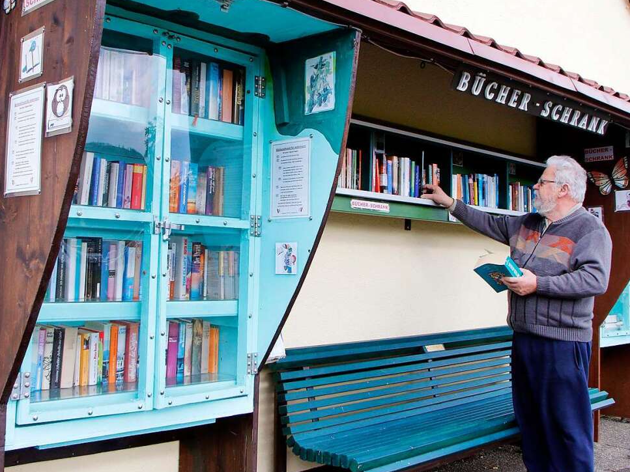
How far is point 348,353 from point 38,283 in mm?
2297

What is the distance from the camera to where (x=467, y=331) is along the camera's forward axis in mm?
5304

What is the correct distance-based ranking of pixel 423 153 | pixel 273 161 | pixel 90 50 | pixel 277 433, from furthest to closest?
1. pixel 423 153
2. pixel 277 433
3. pixel 273 161
4. pixel 90 50

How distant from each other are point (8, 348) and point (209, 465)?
4.62 ft

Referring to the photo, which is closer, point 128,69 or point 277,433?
point 128,69

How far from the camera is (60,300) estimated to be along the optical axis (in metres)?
2.81

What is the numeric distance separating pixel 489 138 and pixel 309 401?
299 centimetres

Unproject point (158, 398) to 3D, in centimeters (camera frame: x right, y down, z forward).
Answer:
(-69, 72, 294)

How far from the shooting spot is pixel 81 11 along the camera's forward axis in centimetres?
226

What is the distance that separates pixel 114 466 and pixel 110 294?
99 cm

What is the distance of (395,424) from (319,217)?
5.55 ft

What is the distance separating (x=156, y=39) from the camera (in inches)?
117

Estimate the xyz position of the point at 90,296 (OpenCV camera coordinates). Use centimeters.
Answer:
(-98, 27, 292)

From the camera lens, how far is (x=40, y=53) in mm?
2457

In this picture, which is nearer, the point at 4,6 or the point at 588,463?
the point at 4,6

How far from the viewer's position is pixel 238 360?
3314 millimetres

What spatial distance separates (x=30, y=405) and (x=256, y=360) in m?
1.10

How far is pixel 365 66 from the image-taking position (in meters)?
4.59

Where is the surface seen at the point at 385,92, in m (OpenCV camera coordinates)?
(0.50, -1.02, 4.74)

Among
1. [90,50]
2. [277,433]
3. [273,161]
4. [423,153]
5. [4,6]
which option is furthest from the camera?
[423,153]

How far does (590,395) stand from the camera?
516 cm

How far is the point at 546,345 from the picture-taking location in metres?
3.81

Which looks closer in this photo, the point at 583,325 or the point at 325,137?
the point at 325,137
